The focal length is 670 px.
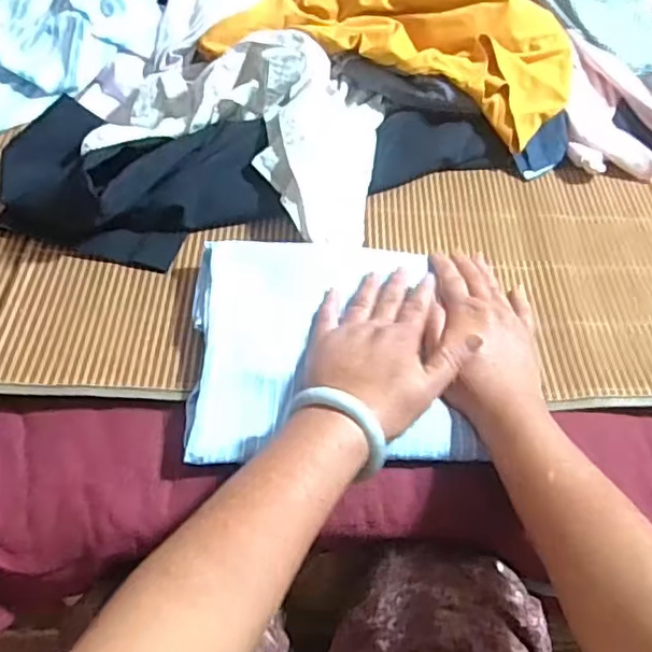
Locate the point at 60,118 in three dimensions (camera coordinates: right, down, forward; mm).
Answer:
(-260, -204, 655)

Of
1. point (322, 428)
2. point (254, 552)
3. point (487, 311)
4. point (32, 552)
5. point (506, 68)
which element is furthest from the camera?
point (506, 68)

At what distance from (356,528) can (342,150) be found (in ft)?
1.193

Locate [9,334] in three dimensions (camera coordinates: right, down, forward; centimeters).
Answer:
(-26.3, 0.6, 55.9)

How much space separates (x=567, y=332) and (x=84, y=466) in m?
0.415

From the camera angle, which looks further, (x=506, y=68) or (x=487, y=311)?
(x=506, y=68)

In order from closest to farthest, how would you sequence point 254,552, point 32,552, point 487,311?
point 254,552, point 32,552, point 487,311

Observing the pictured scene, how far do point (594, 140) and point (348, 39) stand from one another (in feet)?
0.943

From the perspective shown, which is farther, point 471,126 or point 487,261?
point 471,126

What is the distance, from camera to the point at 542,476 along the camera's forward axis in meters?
0.425

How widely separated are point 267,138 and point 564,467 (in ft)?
1.352

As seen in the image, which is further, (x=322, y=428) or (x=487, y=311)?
(x=487, y=311)

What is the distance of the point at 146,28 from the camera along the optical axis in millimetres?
759

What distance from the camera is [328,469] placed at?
16.81 inches

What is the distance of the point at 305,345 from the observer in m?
0.542

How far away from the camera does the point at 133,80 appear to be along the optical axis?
742 millimetres

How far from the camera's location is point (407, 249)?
25.03 inches

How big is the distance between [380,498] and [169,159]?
0.354 metres

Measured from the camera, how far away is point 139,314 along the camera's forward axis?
0.580m

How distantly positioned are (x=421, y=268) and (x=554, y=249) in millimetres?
152

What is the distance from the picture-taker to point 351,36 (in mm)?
709

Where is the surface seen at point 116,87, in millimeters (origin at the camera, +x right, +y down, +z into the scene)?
(-234, -267, 744)

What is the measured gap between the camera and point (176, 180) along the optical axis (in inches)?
24.34
